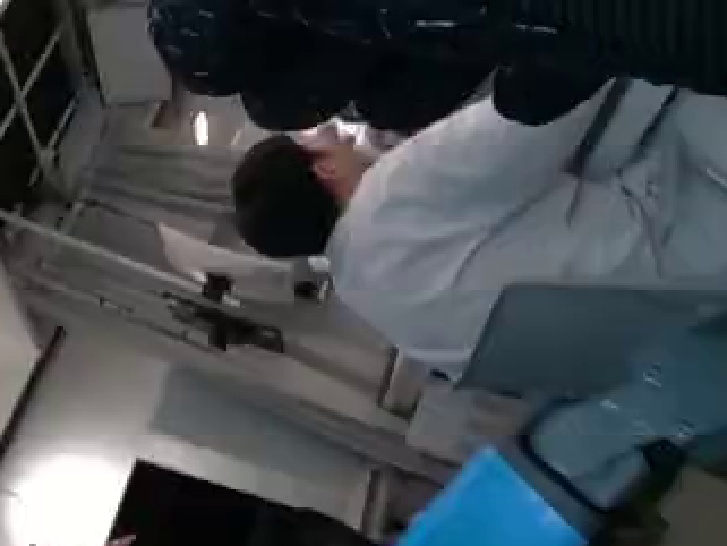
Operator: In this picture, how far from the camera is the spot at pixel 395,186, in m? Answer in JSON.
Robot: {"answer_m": 1.212}
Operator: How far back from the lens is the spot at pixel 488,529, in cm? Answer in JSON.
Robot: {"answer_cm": 21.2}
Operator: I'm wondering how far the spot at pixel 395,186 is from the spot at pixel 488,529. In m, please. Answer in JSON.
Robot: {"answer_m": 1.015}
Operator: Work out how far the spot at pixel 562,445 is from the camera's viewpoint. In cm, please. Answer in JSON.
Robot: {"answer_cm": 20.8}
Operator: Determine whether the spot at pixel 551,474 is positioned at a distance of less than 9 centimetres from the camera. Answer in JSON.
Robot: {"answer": false}
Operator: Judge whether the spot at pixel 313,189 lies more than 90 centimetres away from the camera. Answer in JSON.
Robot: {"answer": true}
